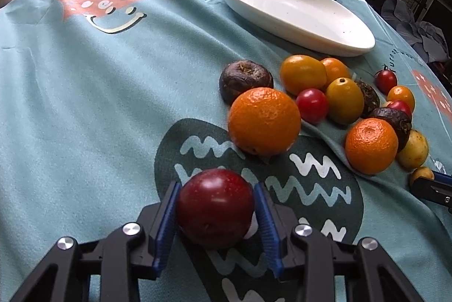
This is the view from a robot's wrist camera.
What's the grasp width for the dark red round fruit in centimeters? Round it.
=> 4cm
How much distance separates the camera from the dark red round fruit in centimeters? Round it.
=> 10cm
What's the depth to the white oval plate in centimeters? Round it.
=> 31cm
